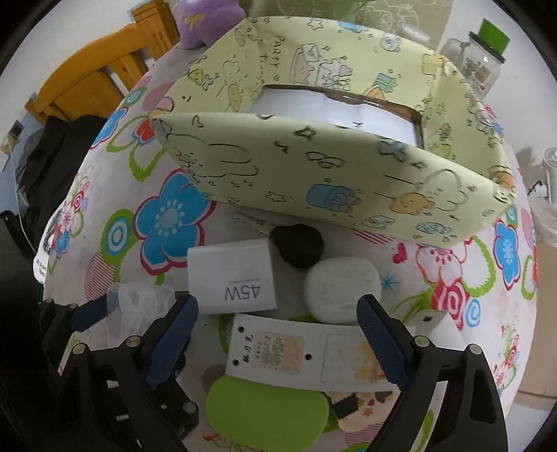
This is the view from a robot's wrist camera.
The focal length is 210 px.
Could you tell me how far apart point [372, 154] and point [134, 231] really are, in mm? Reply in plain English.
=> The vector from point [372, 154] to point [134, 231] has a length of 198 mm.
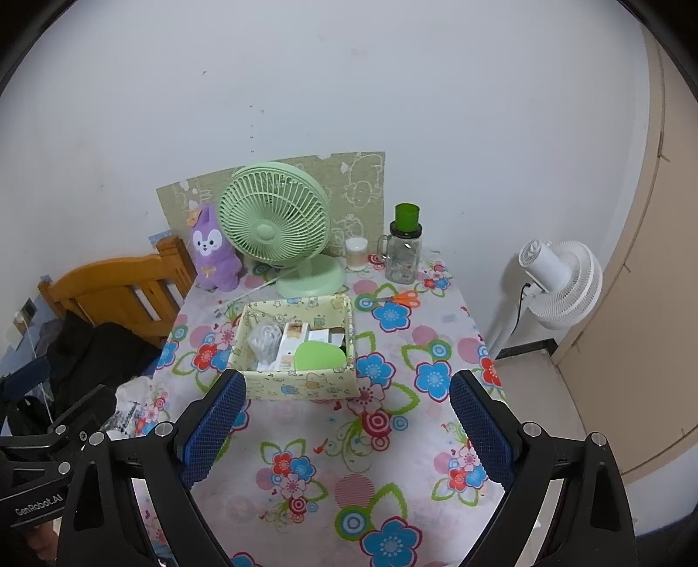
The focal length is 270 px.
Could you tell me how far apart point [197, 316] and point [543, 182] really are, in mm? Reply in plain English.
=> The vector from point [197, 316] to point [543, 182] has a length of 1044 mm.
